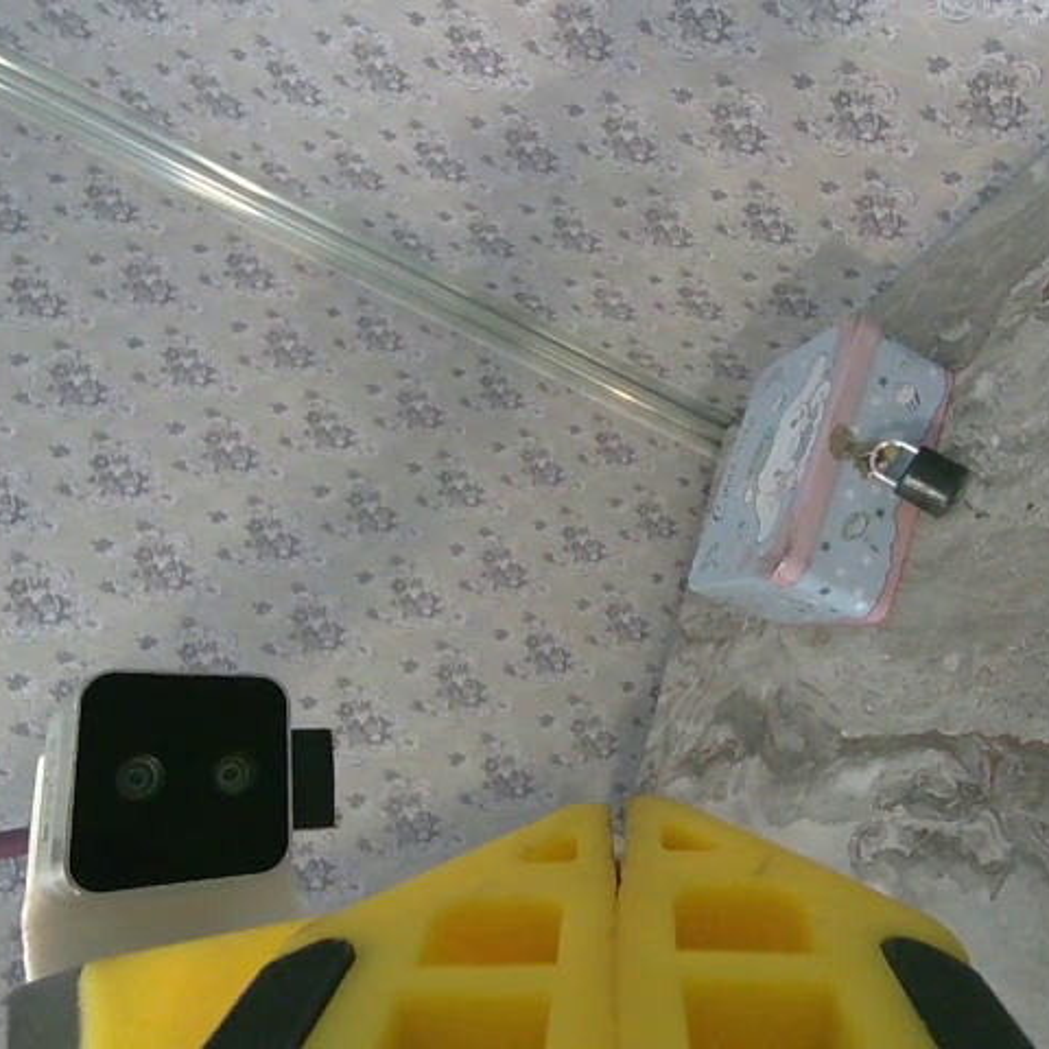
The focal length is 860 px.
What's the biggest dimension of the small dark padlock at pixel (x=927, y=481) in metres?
0.053 m
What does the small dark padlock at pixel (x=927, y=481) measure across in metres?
0.030 m
